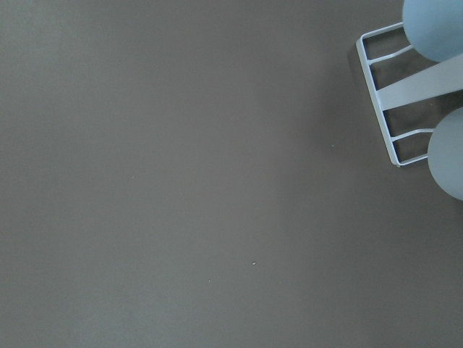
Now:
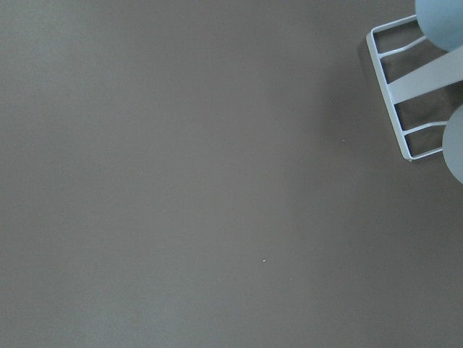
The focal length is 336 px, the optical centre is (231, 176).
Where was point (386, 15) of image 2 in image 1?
[377, 21]
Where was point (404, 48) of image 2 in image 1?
[393, 54]
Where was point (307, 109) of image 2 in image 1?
[297, 114]
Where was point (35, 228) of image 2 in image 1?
[27, 231]
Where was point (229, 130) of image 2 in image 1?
[220, 134]
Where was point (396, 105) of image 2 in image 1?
[384, 111]
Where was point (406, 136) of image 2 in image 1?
[394, 142]
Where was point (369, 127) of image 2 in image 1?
[358, 133]
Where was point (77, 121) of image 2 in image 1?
[67, 125]
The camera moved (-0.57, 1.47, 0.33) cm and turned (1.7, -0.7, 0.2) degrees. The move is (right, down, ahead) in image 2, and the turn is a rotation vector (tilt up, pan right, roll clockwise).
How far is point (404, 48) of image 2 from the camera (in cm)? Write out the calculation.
Match in image 1: (393, 54)
Lens distortion: small
Without the rotation = (393, 54) rotated by (-1.7, 0.7, -0.2) degrees = (396, 64)
Parallax in y = 64 - 48 = 16 px
Pixels from centre = 64 - 176 = -112 px
Depth = (focal length * move down - pixels from centre * move ahead) / parallax = (336 * 1.47 - (-112) * 0.33) / 16 = (493.92 - (-36.96)) / 16 = 530.88 / 16 = 33.2 cm
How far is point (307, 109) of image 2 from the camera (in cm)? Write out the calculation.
Match in image 1: (297, 114)
Lens distortion: small
Without the rotation = (297, 114) rotated by (-1.7, 0.7, -0.2) degrees = (301, 124)
Parallax in y = 124 - 109 = 15 px
Pixels from centre = 124 - 176 = -52 px
Depth = (focal length * move down - pixels from centre * move ahead) / parallax = (336 * 1.47 - (-52) * 0.33) / 15 = (493.92 - (-17.16)) / 15 = 511.08 / 15 = 34.1 cm
